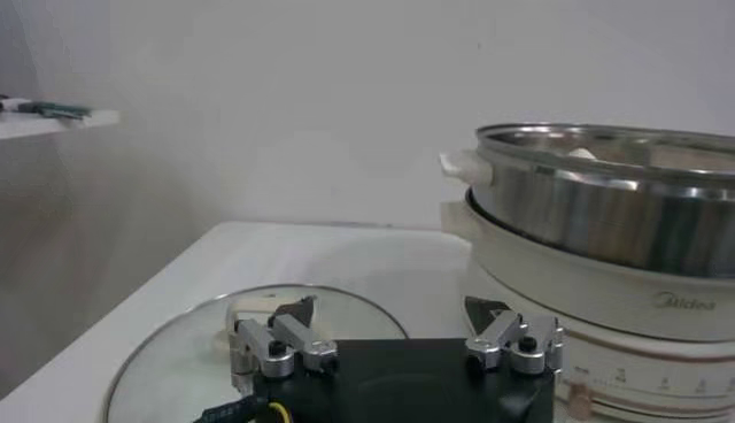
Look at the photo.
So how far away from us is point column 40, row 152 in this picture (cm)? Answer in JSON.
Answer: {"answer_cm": 72}
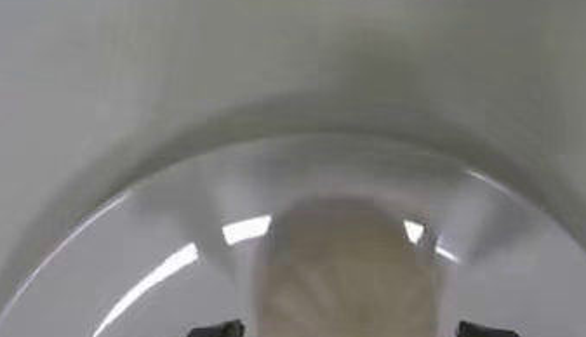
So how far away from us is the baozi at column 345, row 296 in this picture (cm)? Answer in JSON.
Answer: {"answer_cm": 25}
